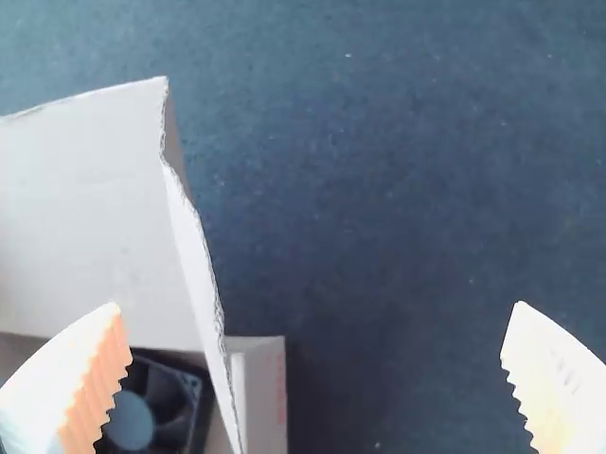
how far away is the point at (94, 238) from the point at (194, 435)
(in millimeters)
~147 millimeters
Of the point at (94, 238) and the point at (282, 95), which is a longer way from the camera?
The point at (282, 95)
Checking: how far is the point at (20, 243) from my camera right now in millimeters?
~221 millimeters
Estimate how far from the lens the point at (541, 57) is. (in millimeters)
~315 millimeters
So how far away from us is the point at (301, 260) in this picture in millimeters?
~325 millimeters
Guess how far the point at (194, 435) is from the lens. (in millimeters)
~293 millimeters
I'm checking: the point at (298, 246) further than 710 millimeters from the camera?
Nope
Measure the point at (20, 243) to the point at (282, 95), straight line. (in millimeters)
~202 millimeters
